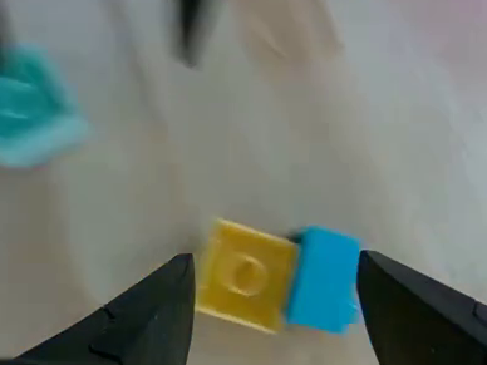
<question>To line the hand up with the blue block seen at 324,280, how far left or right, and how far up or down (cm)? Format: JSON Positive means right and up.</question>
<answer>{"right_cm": 1.5, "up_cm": -1.3}</answer>
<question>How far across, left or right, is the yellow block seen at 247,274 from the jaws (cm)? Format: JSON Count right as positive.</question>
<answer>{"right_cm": -1.0}</answer>
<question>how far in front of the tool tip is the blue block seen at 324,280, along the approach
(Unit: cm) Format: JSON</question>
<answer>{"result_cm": 2.1}</answer>
